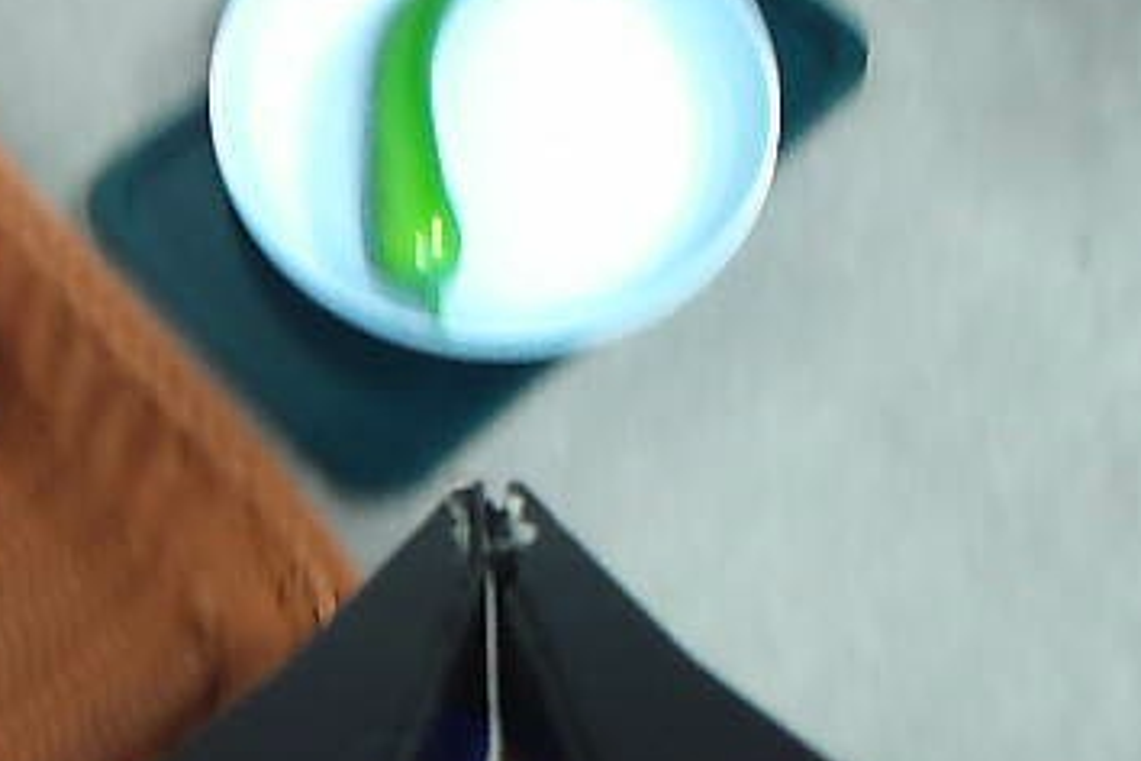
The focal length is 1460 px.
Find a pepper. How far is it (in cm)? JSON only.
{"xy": [414, 227], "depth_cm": 49.6}
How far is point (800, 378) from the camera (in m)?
0.501
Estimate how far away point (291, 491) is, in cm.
40.8
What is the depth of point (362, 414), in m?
0.485
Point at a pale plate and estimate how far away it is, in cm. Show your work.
Pixel: (607, 104)
Edge pixels: (211, 106), (778, 106)
Size in pixels = 778 - 211 = 567 px
Physical size ~ 20.7 cm
Depth = focal length * physical size / size in pixels = 1460 * 20.7 / 567 = 53.3 cm
